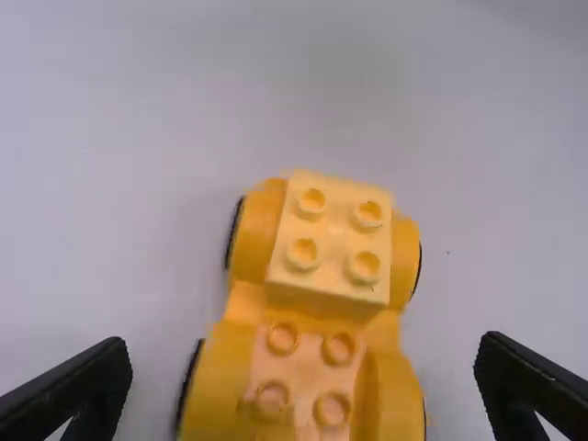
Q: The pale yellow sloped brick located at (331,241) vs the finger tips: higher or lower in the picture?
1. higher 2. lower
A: 1
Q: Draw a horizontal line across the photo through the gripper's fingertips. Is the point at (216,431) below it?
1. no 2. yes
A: 2
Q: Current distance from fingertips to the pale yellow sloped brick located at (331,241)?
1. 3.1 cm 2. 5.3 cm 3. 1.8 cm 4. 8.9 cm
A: 1
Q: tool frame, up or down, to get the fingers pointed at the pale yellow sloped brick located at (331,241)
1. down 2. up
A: 2
